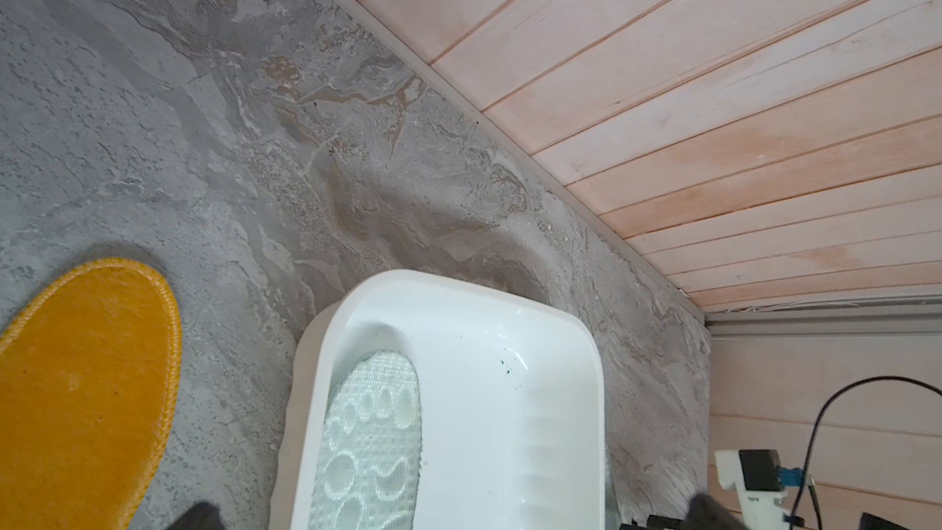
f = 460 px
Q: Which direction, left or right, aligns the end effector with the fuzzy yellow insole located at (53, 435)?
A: Left
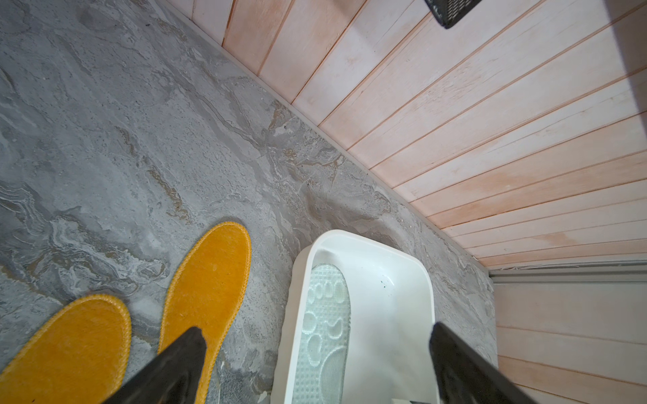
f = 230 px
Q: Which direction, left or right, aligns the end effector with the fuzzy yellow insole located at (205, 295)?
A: Left
